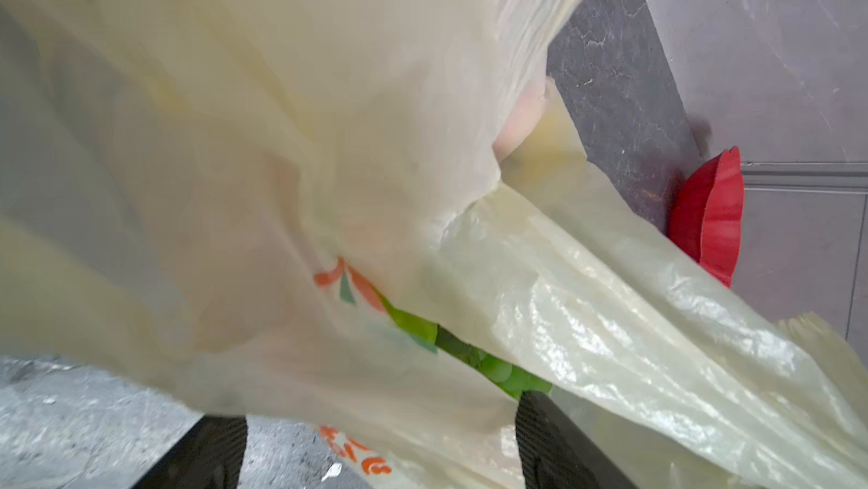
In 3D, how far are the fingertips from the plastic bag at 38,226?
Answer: approx. 13.5cm
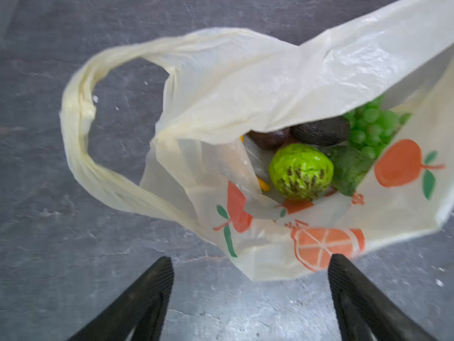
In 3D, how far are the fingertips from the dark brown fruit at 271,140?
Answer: approx. 18.7cm
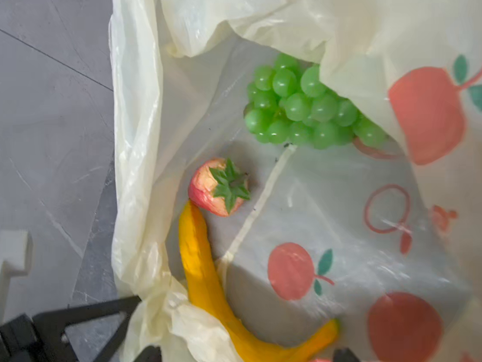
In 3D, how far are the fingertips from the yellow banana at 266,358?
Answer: approx. 12.3cm
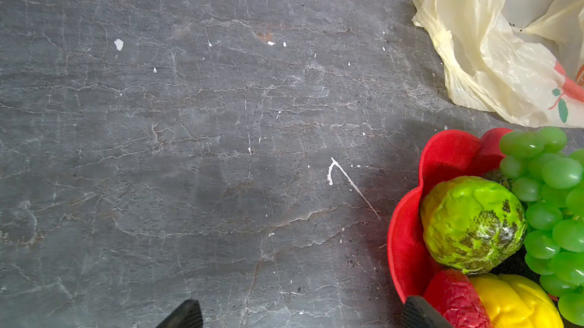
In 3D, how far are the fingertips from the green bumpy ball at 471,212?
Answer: approx. 14.8cm
